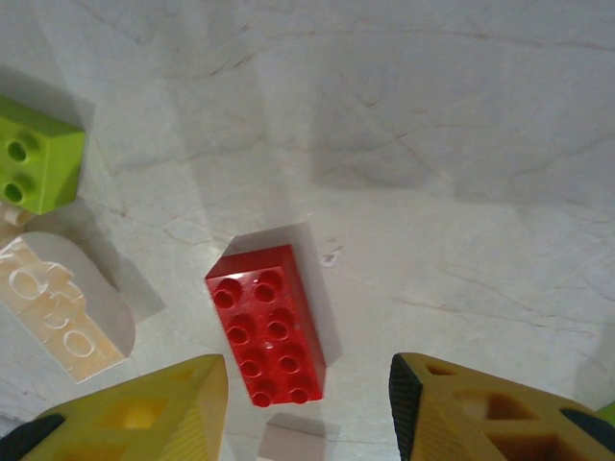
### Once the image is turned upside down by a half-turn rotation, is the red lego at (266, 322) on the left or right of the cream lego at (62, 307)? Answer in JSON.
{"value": "left"}

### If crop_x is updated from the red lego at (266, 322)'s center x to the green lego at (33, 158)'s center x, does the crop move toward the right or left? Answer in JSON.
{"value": "left"}

